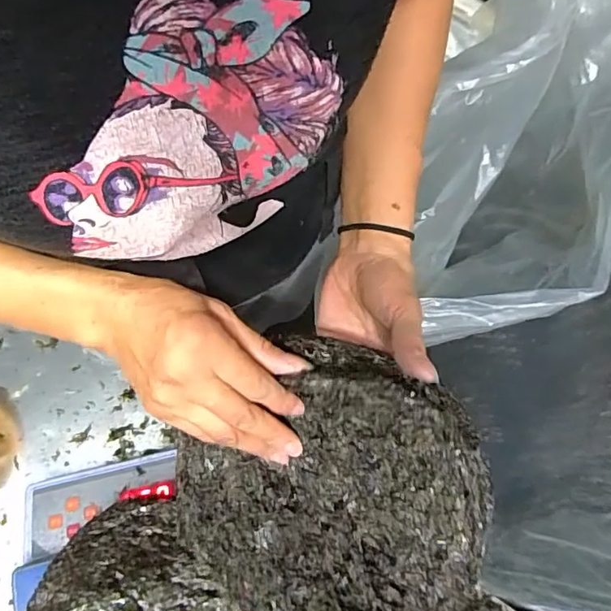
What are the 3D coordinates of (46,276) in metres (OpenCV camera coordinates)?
(-0.167, -0.019, 0.309)

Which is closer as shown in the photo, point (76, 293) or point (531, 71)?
point (76, 293)

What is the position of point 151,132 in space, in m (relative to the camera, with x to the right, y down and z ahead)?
(-0.068, -0.075, 0.214)

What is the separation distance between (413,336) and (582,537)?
33.4 centimetres

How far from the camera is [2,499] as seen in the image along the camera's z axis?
2.031 ft

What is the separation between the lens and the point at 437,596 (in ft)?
0.998

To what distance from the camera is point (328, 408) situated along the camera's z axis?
1.102ft

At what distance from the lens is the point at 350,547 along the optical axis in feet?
1.080

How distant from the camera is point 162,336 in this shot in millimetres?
291

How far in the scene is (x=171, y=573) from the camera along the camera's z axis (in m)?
0.456

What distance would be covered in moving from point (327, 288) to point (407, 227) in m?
0.077

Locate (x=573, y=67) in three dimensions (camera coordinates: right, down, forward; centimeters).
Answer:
(36.1, -32.8, 75.1)

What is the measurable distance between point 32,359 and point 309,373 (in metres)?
0.550

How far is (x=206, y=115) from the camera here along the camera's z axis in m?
0.230

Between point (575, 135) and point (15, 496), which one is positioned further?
point (575, 135)

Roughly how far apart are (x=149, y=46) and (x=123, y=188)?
0.222 ft

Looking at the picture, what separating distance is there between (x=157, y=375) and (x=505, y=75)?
1.795 feet

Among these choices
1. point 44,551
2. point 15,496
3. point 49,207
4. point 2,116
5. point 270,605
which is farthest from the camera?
point 15,496

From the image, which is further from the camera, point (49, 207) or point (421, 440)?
point (421, 440)

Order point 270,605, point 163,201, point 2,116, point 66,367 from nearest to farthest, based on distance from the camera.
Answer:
point 2,116, point 163,201, point 270,605, point 66,367

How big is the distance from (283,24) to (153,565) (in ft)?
1.483

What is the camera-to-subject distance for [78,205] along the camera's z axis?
232 millimetres

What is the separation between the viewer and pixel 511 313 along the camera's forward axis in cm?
50.3
